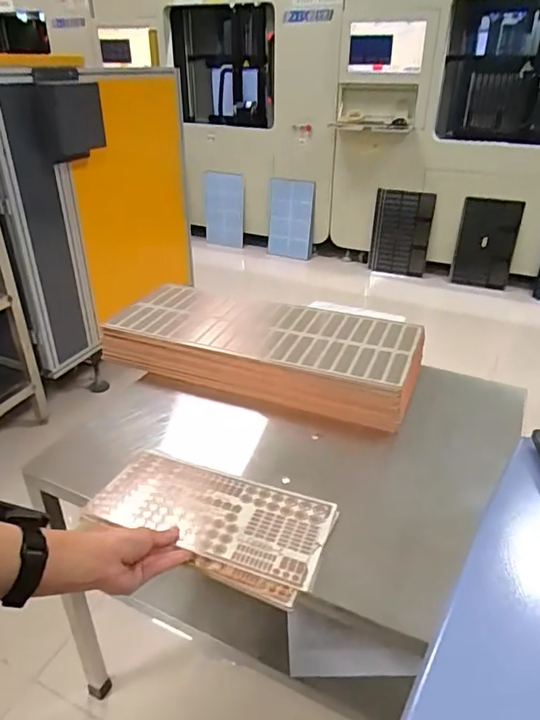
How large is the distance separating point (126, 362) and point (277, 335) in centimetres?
31.7

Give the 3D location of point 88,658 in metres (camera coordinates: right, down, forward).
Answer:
(-0.392, 0.644, 1.109)

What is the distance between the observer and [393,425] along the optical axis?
2.917 ft

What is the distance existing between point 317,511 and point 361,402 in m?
0.238

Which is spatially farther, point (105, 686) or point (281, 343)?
point (105, 686)

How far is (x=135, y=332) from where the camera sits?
1.030 metres

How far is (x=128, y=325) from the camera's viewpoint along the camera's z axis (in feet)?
3.484

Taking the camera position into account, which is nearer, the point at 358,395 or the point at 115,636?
the point at 358,395

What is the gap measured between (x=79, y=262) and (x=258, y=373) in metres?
1.126

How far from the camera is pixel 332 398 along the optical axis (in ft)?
2.965

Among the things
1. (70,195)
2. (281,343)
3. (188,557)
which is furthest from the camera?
(70,195)

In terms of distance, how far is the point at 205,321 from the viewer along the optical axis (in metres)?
1.056

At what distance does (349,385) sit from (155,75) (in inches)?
66.58

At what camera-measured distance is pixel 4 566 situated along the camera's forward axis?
46.3 centimetres

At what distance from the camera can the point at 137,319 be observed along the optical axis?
1.118m

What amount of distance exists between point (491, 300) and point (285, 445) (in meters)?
2.196

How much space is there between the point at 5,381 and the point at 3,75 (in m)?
1.073

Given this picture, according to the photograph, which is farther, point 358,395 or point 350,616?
point 358,395

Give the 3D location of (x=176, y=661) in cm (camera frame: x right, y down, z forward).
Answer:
(-21.0, 68.1, 116.2)

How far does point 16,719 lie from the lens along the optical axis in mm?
1075

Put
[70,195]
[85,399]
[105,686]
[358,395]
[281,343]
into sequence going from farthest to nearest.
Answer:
[85,399]
[70,195]
[105,686]
[281,343]
[358,395]

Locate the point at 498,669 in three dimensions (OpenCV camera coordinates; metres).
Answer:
(0.117, 0.158, 0.263)

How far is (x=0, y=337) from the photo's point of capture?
75.86 inches
